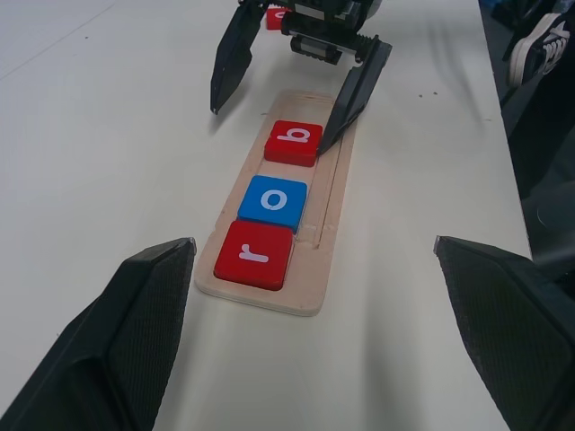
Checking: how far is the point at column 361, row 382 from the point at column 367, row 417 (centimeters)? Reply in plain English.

Estimated: 1.3cm.

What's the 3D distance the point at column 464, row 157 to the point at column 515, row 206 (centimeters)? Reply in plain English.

Looks like 4.5cm.

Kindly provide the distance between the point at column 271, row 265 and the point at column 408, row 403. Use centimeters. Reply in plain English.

approx 7.8cm

